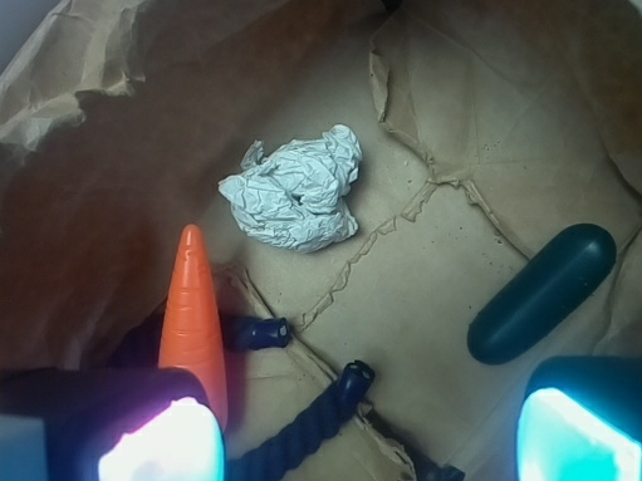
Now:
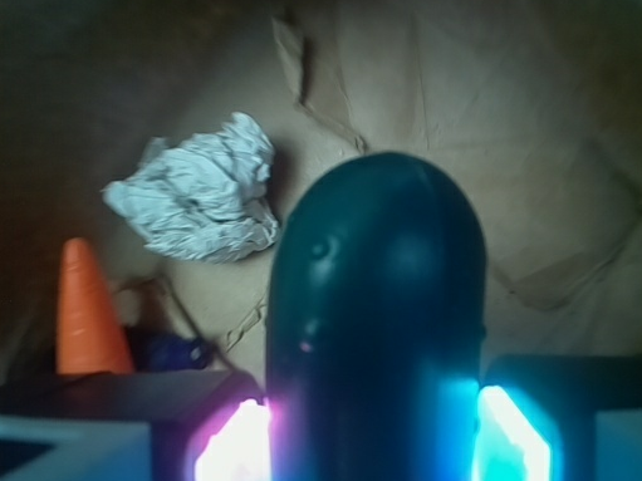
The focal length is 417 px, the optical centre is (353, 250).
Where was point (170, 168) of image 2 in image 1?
[279, 167]
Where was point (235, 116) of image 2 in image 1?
[336, 127]
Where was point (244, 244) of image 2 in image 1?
[334, 234]
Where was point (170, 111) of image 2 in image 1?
[257, 119]
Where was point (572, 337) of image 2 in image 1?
[592, 313]
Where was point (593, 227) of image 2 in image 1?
[607, 228]
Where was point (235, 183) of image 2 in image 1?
[337, 182]
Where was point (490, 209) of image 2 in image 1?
[529, 212]
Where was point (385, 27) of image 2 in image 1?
[446, 63]
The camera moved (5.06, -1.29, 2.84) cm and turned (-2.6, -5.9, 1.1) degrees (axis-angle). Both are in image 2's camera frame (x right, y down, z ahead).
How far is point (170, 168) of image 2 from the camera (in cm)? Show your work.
Same point in image 1: (279, 167)
Lens distortion: small
Corrected for the turn = (279, 167) rotated by (2.6, 5.9, -1.1) degrees = (320, 149)
Parallax in x = 320 − 170 = 150 px
Pixels from centre = 320 − 353 = -33 px
Depth = (focal length × move right − pixels from centre × move ahead) ÷ parallax = (417 × 5.06 − (-33) × 2.84) ÷ 150 = (2110.02 − (-93.72)) ÷ 150 = 2203.74 ÷ 150 = 14.7 cm
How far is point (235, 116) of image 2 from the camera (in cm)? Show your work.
Same point in image 1: (336, 127)
Lens distortion: small
Corrected for the turn = (336, 127) rotated by (2.6, 5.9, -1.1) degrees = (376, 106)
Parallax in x = 376 − 235 = 141 px
Pixels from centre = 376 − 353 = 23 px
Depth = (focal length × move right − pixels from centre × move ahead) ÷ parallax = (417 × 5.06 − 23 × 2.84) ÷ 141 = (2110.02 − 65.32) ÷ 141 = 2044.7 ÷ 141 = 14.5 cm
